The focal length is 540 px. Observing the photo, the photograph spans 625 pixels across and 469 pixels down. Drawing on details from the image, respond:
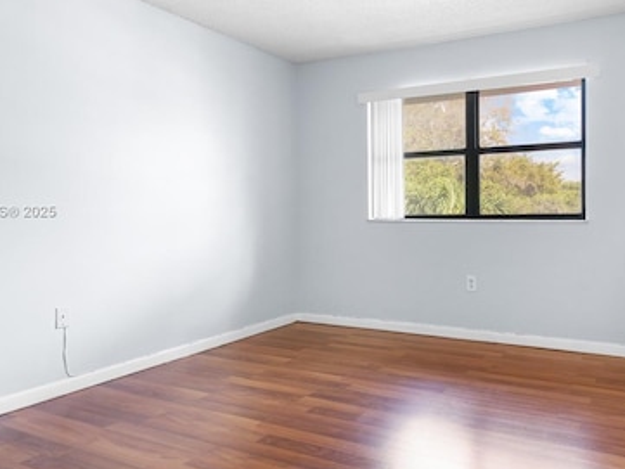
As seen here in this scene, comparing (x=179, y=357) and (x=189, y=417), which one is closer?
(x=189, y=417)

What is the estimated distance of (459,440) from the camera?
228 cm

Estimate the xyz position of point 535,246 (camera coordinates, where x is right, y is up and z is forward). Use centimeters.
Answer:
(161, -9, 371)

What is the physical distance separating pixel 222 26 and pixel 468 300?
8.92 feet

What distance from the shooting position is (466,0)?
3242 mm

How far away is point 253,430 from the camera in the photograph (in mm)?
2537

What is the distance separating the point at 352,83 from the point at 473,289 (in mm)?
2006

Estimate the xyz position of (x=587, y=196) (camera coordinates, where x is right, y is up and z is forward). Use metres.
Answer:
(1.90, 0.26, 3.50)

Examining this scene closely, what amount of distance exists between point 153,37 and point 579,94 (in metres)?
2.92

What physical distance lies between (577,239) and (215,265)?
2616mm

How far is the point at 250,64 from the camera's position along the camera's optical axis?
441cm

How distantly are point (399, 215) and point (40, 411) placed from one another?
8.97 ft

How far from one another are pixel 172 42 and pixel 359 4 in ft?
4.26

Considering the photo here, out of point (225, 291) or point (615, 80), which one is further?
point (225, 291)

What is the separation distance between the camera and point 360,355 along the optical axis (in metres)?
3.71

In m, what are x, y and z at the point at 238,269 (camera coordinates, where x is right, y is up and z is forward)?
(-0.55, -0.26, 4.35)

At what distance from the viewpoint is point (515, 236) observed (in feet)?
12.5

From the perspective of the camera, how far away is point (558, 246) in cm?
362

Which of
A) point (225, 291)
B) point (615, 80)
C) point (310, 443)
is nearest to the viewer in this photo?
point (310, 443)

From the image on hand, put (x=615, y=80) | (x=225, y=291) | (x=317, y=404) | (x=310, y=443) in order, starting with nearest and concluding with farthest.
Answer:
(x=310, y=443)
(x=317, y=404)
(x=615, y=80)
(x=225, y=291)

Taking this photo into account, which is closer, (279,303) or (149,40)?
(149,40)

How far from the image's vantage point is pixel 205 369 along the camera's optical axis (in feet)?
11.7

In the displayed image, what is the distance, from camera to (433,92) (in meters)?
4.09
